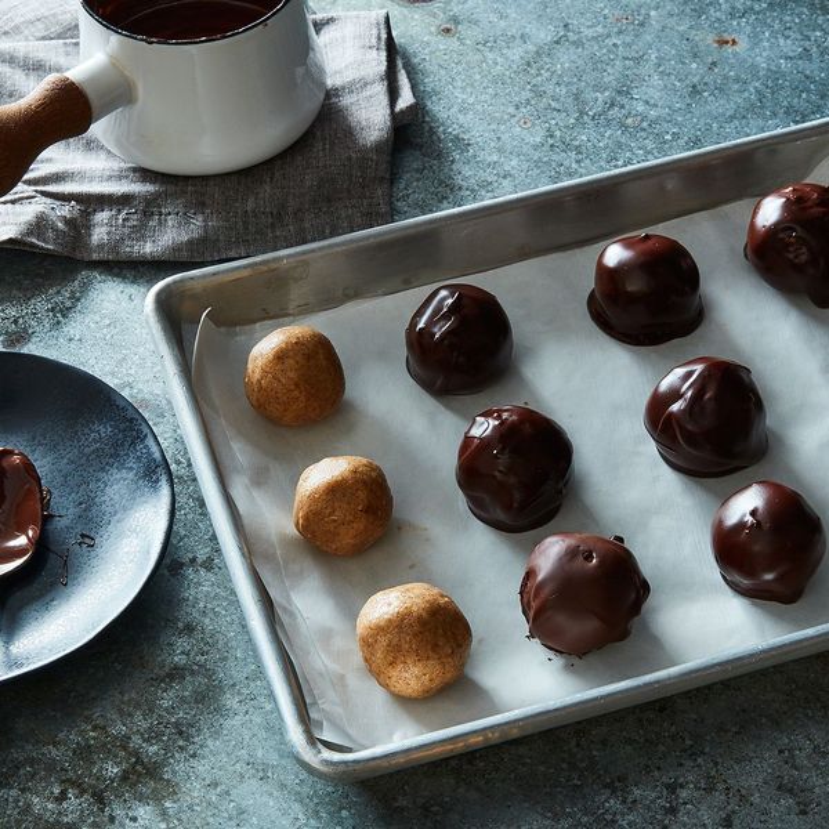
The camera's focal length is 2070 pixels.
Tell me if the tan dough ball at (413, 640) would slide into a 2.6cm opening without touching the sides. no
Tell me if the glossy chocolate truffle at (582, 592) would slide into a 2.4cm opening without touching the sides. no
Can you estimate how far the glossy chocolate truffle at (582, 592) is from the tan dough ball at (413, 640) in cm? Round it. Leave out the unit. 7
